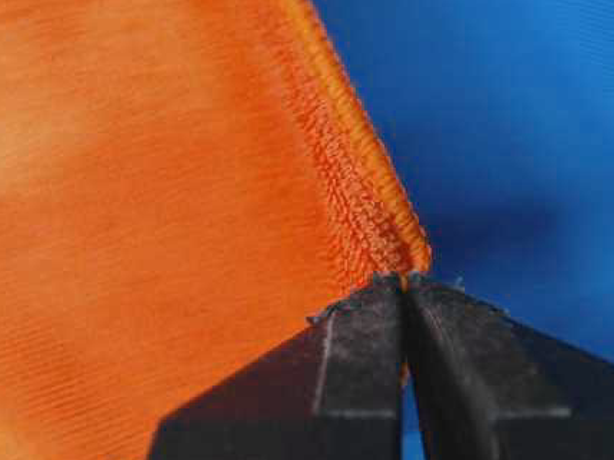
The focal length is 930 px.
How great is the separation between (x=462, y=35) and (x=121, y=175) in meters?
0.09

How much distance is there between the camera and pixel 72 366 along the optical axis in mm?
202

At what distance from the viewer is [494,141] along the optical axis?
23.1cm

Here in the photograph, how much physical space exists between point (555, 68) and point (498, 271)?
55mm

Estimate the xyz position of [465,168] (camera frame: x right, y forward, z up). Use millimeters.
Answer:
(39, 230, 15)

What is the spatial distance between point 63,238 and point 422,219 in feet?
0.28

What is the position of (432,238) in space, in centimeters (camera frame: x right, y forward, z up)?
(3.1, 22.7, -0.2)

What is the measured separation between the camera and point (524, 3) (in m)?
0.24

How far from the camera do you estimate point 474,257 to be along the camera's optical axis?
0.734 feet

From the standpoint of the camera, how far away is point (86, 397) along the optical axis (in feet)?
0.66

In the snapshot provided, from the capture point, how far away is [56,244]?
21.0cm

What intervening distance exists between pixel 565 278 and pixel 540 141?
0.04m

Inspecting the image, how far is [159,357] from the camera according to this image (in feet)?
0.66

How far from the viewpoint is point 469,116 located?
0.23m

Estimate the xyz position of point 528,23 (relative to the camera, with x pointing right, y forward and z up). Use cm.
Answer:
(5.7, 23.8, 5.3)

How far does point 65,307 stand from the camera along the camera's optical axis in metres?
0.21

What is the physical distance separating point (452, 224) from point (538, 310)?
0.096 feet

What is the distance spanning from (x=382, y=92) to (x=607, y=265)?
71 mm
